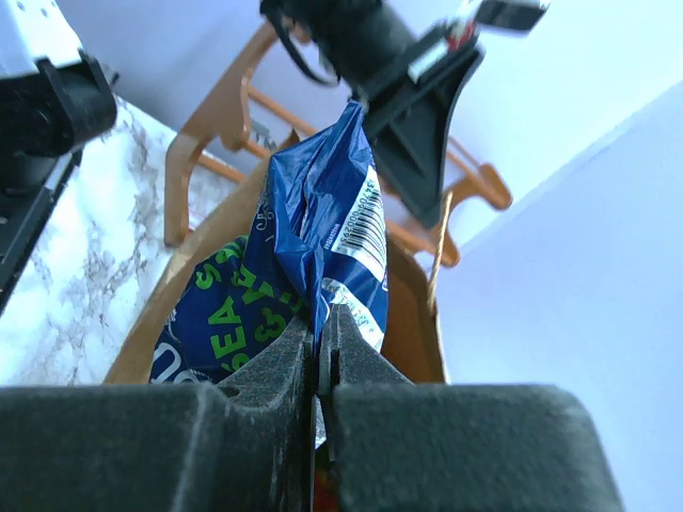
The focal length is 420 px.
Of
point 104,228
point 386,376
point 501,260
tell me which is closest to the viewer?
point 386,376

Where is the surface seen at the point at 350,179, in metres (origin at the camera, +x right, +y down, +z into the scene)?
(0.003, -0.029, 0.156)

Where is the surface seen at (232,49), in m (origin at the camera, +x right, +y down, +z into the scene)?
(-0.165, -0.308, 0.617)

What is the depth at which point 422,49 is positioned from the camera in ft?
0.85

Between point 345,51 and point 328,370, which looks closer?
point 328,370

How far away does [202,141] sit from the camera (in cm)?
52.8

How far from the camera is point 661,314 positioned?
640mm

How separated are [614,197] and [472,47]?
0.65 meters

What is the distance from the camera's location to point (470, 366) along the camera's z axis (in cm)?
84.5

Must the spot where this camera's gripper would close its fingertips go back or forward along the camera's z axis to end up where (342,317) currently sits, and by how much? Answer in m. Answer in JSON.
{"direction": "back", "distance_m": 0.024}

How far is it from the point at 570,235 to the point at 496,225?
0.17 meters

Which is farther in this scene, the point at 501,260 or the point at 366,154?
the point at 501,260

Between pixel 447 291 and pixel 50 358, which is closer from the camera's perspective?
pixel 50 358

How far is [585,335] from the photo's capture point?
0.71 metres

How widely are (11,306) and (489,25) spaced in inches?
16.97

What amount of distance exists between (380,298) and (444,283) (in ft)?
2.79

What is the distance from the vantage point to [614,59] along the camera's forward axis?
0.70m

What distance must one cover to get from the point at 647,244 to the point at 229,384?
811 millimetres

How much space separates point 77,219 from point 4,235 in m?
0.07

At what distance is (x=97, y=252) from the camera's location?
1.445 feet

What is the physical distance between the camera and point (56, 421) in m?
0.03

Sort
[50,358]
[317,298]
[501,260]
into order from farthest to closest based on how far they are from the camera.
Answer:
1. [501,260]
2. [50,358]
3. [317,298]

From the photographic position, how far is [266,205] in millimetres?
146

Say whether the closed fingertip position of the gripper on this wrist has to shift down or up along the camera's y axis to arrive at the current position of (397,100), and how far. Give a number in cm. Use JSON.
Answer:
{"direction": "up", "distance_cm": 11.7}

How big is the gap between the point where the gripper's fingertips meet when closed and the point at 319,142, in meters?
0.06

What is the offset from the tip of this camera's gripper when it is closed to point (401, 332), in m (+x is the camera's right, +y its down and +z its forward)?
(0.063, 0.053, 0.254)

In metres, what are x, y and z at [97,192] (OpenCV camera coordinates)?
(-0.286, -0.076, 0.484)
